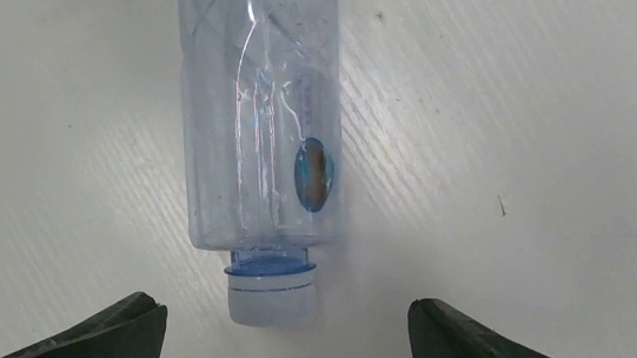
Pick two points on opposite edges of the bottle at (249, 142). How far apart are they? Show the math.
Physical span ~ 6.5 cm
Edge pixels: (185, 144), (340, 140)
Span in the image = sqrt((340 - 185)**2 + (144 - 140)**2) = 155 px
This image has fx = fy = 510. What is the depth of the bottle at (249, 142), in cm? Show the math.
Depth = focal length * physical span / span in the image = 510 * 6.5 / 155 = 21.4 cm
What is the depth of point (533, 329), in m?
0.208
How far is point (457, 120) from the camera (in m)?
0.202
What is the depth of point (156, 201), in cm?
21.6
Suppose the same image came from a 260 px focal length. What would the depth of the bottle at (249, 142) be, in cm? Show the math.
Depth = focal length * physical span / span in the image = 260 * 6.5 / 155 = 10.9 cm
